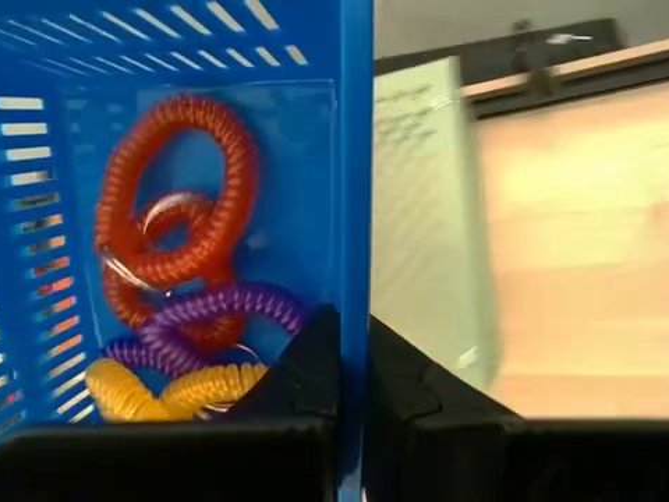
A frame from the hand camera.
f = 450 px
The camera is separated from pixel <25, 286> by 164 mm.
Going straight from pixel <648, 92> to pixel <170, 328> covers 445 mm.
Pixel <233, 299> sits 150 mm from the camera.
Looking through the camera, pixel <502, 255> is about 438 mm away.
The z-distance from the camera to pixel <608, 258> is 407 mm.
